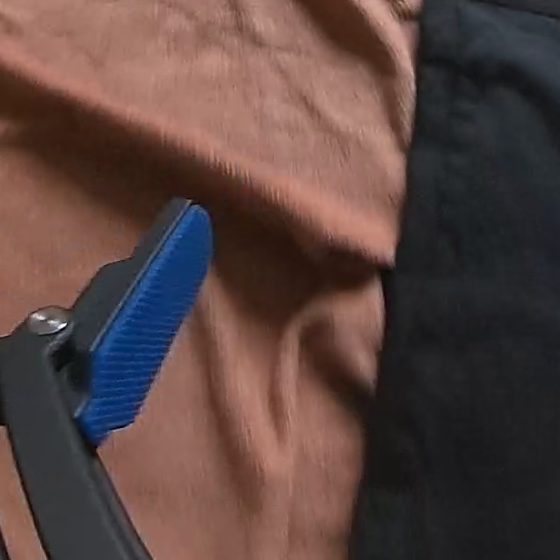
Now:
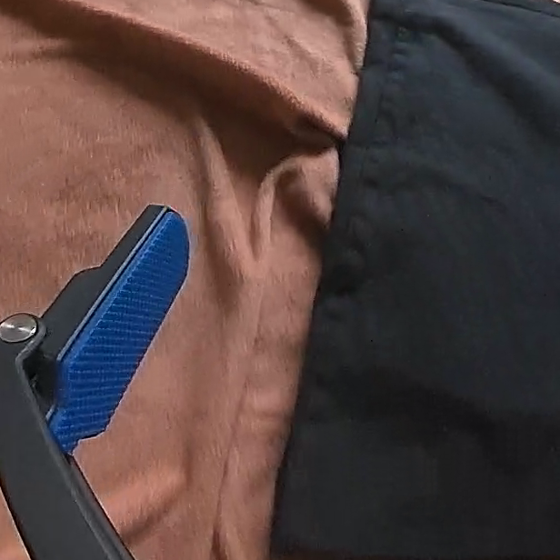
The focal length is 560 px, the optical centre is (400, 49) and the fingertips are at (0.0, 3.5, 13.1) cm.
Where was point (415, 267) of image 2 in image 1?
[488, 451]
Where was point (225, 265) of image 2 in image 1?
[242, 457]
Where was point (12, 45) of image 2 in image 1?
out of view
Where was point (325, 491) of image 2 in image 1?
out of view
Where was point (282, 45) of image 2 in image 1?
[298, 111]
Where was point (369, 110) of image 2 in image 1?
[424, 219]
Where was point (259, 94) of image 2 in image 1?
[267, 214]
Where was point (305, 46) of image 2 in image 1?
[330, 113]
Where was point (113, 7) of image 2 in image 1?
[67, 71]
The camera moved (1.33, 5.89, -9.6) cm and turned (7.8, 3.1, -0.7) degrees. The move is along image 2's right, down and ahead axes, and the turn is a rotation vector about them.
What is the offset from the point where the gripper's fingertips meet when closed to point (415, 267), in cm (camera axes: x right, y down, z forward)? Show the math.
Match in image 1: (488, 451)
Lens distortion: too large to triangulate
Depth ~ 23.5 cm
Right of the camera ~ 0.6 cm
Down from the camera ~ 9.7 cm
Offset = (right, down, depth) - fingertips = (0.6, 9.7, 23.5) - (0.0, 3.5, 13.1) = (0.6, 6.2, 10.4) cm
Would closing now pinch that exact spot? no
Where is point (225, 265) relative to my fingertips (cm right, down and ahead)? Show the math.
Match in image 1: (242, 457)
Lens distortion: too large to triangulate
Depth ~ 22.0 cm
Right of the camera ~ -7.5 cm
Down from the camera ~ 9.3 cm
Offset = (right, down, depth) - fingertips = (-7.5, 9.3, 22.0) - (0.0, 3.5, 13.1) = (-7.5, 5.8, 8.9) cm
Would closing now pinch that exact spot? no
